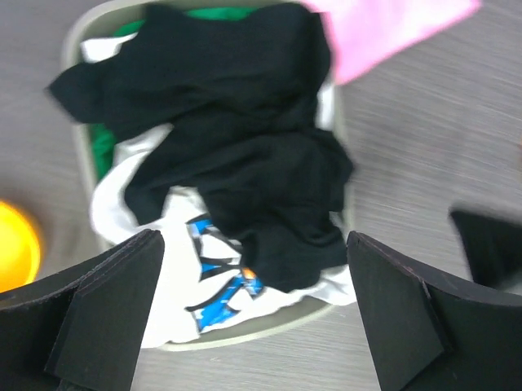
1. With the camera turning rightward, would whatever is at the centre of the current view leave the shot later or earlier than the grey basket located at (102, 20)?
later
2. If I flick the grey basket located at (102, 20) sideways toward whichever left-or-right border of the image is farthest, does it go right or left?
right
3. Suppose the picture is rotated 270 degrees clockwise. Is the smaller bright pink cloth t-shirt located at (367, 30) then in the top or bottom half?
top
